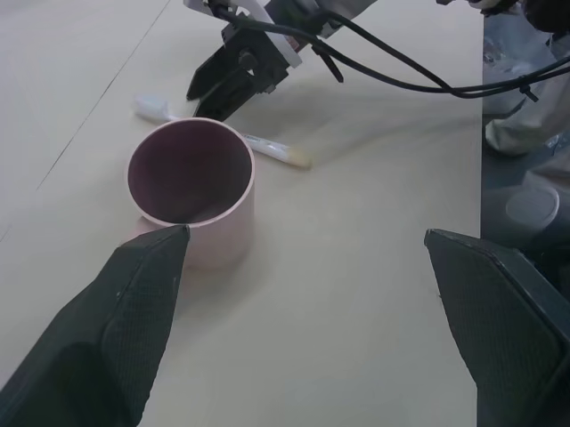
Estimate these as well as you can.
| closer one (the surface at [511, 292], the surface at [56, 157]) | The surface at [511, 292]. |
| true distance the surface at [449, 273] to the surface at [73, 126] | 39 centimetres. |
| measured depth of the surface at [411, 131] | 34 centimetres. |
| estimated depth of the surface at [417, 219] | 30 centimetres. |
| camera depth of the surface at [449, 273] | 9 centimetres. |
